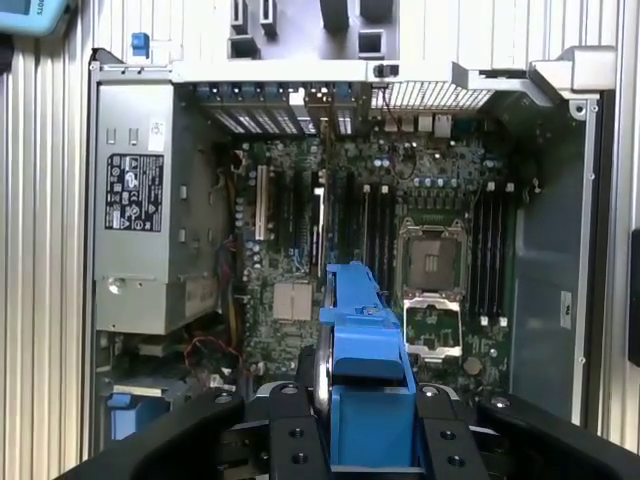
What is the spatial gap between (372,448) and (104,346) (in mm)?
332

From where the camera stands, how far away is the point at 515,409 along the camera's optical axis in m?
0.110

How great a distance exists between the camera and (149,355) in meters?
0.399

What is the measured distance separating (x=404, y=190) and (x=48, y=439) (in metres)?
0.571

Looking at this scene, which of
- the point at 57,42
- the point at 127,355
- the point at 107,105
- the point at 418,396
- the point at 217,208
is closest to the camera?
the point at 418,396

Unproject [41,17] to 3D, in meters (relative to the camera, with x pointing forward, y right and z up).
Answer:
(0.470, -0.333, 0.274)

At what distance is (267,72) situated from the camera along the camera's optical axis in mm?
313

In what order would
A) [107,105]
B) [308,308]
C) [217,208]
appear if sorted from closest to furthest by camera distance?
[107,105], [217,208], [308,308]

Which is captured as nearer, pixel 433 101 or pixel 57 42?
pixel 433 101

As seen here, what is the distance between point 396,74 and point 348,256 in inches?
8.41

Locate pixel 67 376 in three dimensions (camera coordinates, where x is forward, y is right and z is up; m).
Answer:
(0.524, -0.337, -0.175)

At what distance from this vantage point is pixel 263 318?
475 mm

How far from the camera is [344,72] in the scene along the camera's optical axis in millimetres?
309

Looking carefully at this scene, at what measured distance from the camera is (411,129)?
0.438m

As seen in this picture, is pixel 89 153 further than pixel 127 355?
No

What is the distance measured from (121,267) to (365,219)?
0.844 ft

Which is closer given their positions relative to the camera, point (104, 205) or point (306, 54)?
point (104, 205)

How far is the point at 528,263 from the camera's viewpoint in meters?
0.421

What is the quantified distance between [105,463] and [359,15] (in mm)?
507

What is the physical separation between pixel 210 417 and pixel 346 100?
1.005ft

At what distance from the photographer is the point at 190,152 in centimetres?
36.3

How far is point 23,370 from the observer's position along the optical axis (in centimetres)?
53.0

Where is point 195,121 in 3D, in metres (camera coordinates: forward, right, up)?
(0.368, -0.115, 0.116)
